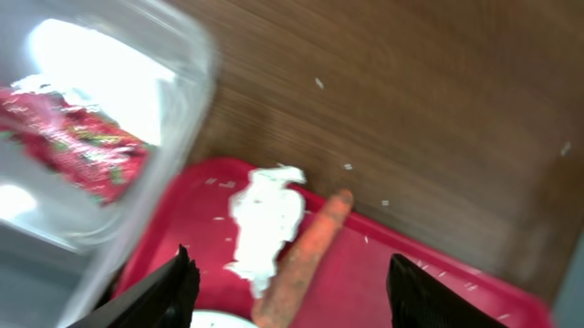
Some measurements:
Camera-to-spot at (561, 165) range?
31.8 cm.
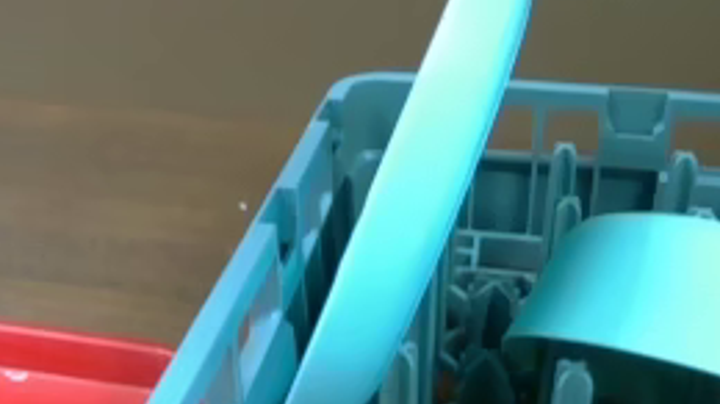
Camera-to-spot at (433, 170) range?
21.3 cm.
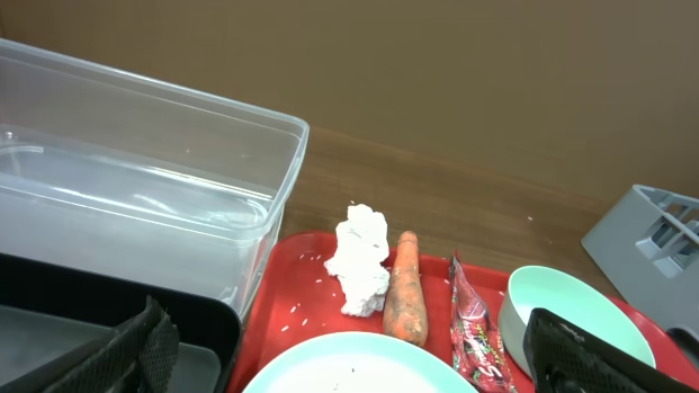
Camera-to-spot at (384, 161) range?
56.9 cm.
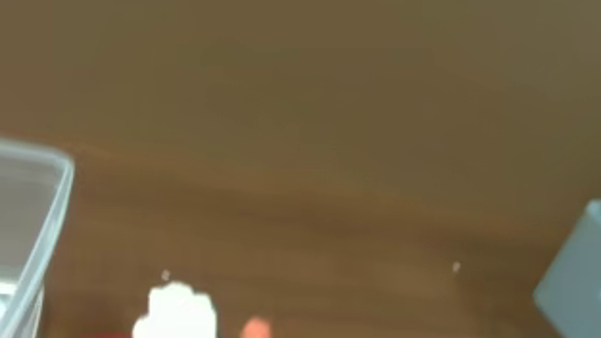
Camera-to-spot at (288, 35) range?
60.2 cm.
